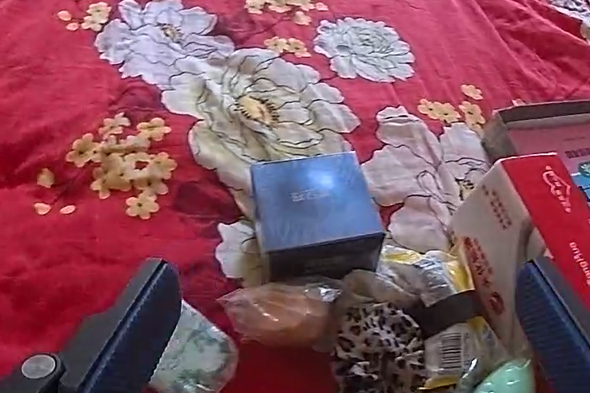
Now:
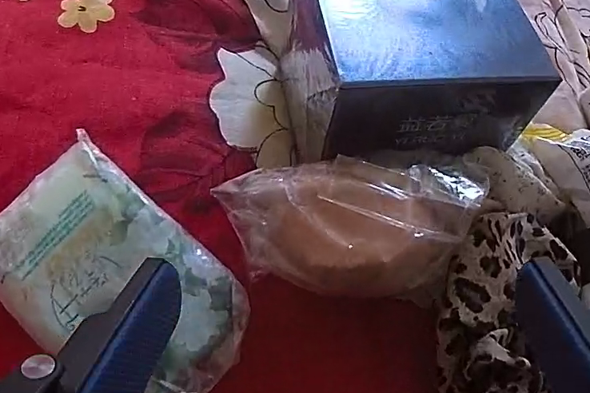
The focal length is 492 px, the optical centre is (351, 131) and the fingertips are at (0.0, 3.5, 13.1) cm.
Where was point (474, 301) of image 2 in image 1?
[346, 347]
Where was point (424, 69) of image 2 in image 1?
[310, 238]
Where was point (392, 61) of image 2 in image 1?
[294, 236]
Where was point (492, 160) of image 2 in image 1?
[361, 276]
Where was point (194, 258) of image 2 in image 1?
[211, 330]
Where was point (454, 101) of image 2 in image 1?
[331, 250]
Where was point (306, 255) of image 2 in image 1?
[259, 326]
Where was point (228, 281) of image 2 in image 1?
[227, 340]
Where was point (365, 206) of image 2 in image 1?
[282, 303]
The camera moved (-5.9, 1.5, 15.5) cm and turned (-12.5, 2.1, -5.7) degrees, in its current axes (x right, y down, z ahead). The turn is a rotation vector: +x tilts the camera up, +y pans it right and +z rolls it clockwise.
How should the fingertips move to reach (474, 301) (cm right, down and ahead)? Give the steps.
Same point in image 1: (346, 347)
Lens distortion: too large to triangulate
Depth ≈ 13.3 cm
Right of the camera ≈ 3.5 cm
Down from the camera ≈ 4.9 cm
From the fingertips = (right, down, depth) - fingertips = (3.5, 4.9, 13.3) - (0.0, 3.5, 13.1) = (3.5, 1.4, 0.2) cm
Between the fingers? maybe
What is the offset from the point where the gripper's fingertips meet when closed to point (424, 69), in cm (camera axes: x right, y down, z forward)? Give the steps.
Same point in image 1: (310, 238)
Lens distortion: small
With the camera's turn undone = (310, 238) rotated by (12.5, -2.1, 5.7) degrees = (288, 124)
Shift in x = 288 - 424 = -136 px
Pixels from centre = 288 - 351 = -63 px
Depth = (focal length · move right - pixels from centre · move ahead) / shift = (492 · (-5.9) - (-63) · 15.5) / (-136) = (-2902.8 - (-976.5)) / (-136) = -1926.3 / (-136) = 14.2 cm
Right of the camera = (x - centre x) · depth / focal length = (424 - 351) · 14.2 / 492 = 2.1 cm
Down from the camera = (y - centre y) · depth / focal length = (69 - 131) · 14.2 / 492 = -1.8 cm
From the fingertips = (right, down, depth) - fingertips = (2.1, -1.8, 14.2) - (0.0, 3.5, 13.1) = (2.1, -5.3, 1.1) cm
Between the fingers? no
